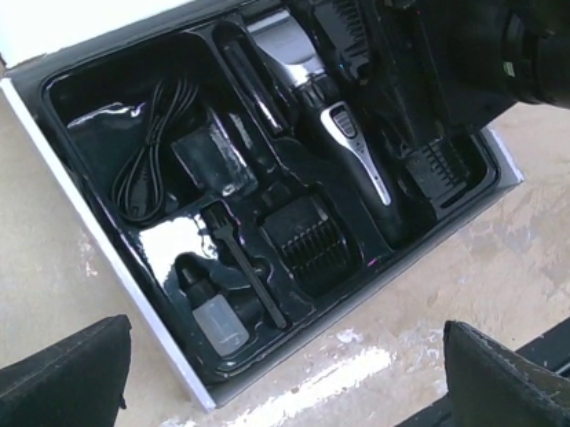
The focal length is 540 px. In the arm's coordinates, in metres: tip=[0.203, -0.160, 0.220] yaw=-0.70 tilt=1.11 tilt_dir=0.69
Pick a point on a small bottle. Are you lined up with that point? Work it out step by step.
Small bottle: at (215, 316)
Spot straight below the gripper: (197, 346)
Error right in the picture: about 0.009 m
Error up in the picture: about 0.017 m
Picture right, in the arm's axes = (cos(yaw), sin(yaw)) = (cos(-0.70), sin(-0.70)) = (0.765, -0.644)
Picture up, in the arm's axes = (-sin(yaw), cos(yaw)) = (0.644, 0.765)
Move = error right * picture right + error up * picture up = 0.009 * (0.765, -0.644) + 0.017 * (0.644, 0.765) = (0.018, 0.007) m
New position = tip + move = (0.203, -0.160) + (0.018, 0.007) = (0.221, -0.153) m
Distance to move = sqrt(0.018^2 + 0.007^2) = 0.019 m
Lined up (within 0.02 m)? 0.019 < 0.02, so yes
